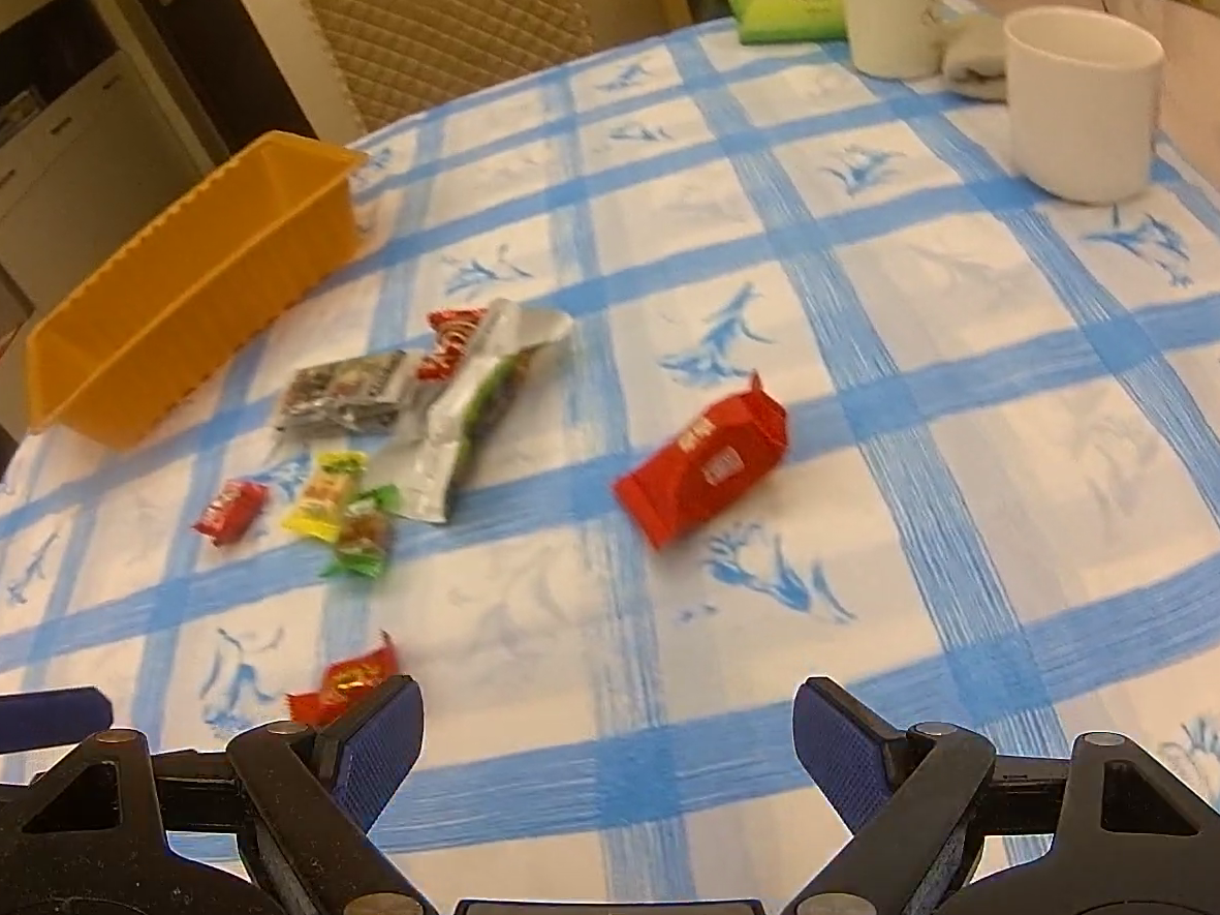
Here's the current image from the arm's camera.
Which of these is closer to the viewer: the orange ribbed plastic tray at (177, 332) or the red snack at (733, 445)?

red snack

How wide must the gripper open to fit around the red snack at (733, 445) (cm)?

3.0

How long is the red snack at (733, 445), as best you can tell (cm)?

6.5

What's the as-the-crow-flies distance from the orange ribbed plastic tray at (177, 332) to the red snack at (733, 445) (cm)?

35.7

